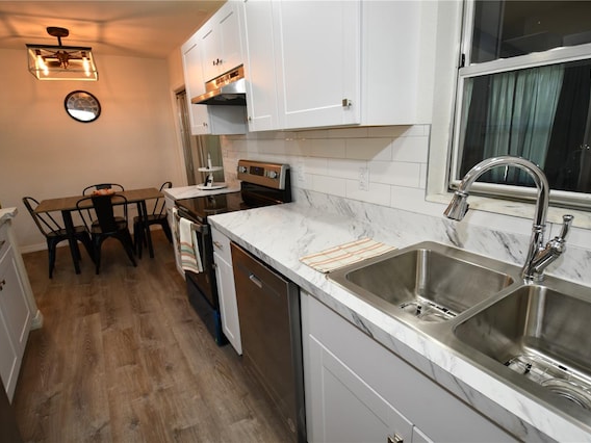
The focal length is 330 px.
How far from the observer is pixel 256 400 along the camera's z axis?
177cm

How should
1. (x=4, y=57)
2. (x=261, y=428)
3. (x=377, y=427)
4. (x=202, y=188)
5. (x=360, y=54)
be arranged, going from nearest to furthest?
(x=377, y=427) → (x=360, y=54) → (x=261, y=428) → (x=202, y=188) → (x=4, y=57)

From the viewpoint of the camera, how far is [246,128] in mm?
2799

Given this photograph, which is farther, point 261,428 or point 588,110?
point 261,428

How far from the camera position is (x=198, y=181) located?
15.5 ft

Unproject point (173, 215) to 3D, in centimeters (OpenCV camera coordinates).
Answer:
(-101, -5, 277)

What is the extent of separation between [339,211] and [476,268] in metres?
0.85

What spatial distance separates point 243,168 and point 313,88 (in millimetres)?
1392

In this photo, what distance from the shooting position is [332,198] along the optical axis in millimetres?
1904

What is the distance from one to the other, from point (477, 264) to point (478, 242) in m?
0.11

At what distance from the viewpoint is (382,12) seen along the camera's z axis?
114 cm

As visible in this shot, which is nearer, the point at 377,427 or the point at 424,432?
the point at 424,432

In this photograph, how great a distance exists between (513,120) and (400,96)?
1.38 feet

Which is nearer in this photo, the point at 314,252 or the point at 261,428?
the point at 314,252

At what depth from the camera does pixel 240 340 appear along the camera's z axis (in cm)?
188

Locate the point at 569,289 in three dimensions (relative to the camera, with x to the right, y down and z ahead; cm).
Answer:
(78, 19, 94)

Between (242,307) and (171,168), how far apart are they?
13.0 ft

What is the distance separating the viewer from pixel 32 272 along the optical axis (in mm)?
3717

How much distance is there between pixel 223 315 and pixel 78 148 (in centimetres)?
379

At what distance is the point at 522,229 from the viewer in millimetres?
1081

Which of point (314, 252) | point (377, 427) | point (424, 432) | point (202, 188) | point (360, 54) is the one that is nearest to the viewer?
point (424, 432)

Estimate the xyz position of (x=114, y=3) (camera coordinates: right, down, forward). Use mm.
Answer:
(-1446, -1747, 2696)

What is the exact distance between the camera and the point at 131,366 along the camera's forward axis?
2.09 m
